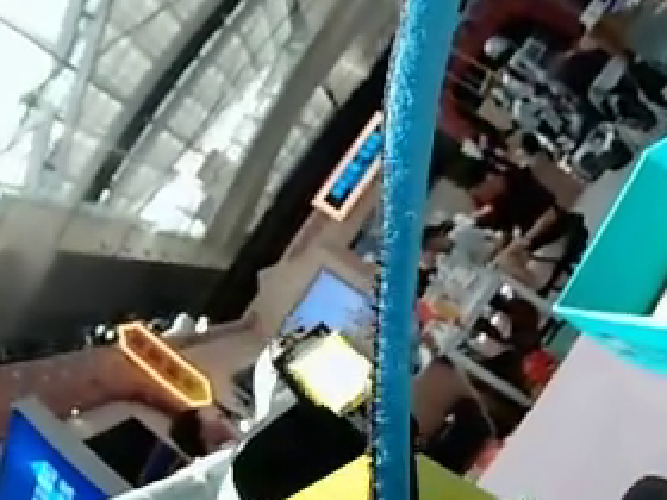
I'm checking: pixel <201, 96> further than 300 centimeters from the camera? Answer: yes
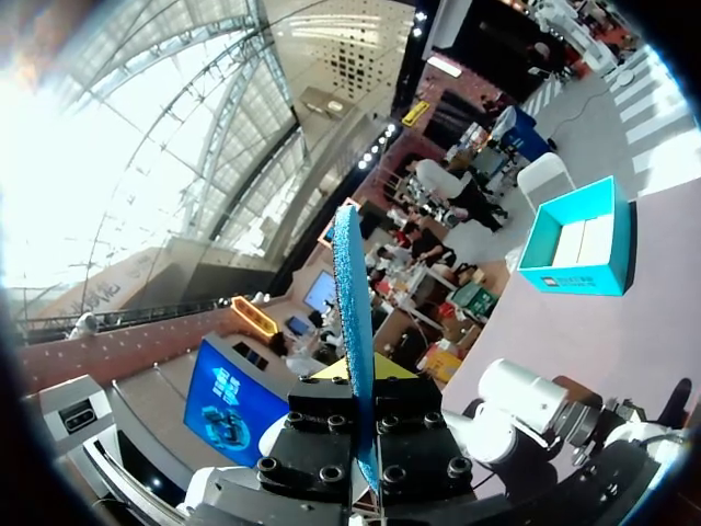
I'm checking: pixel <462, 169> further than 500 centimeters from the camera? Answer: no
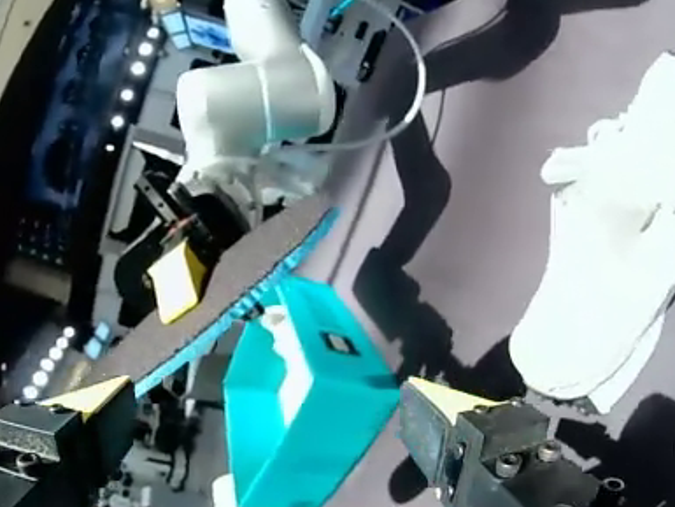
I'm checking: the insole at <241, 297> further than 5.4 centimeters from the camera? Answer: yes
